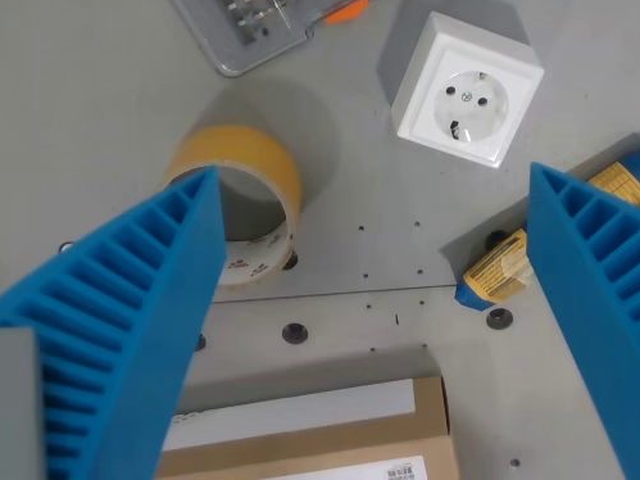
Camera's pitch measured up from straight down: 31 deg
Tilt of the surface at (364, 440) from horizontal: 90 deg
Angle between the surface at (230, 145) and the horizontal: 88 deg
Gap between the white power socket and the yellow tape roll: 6.8 centimetres
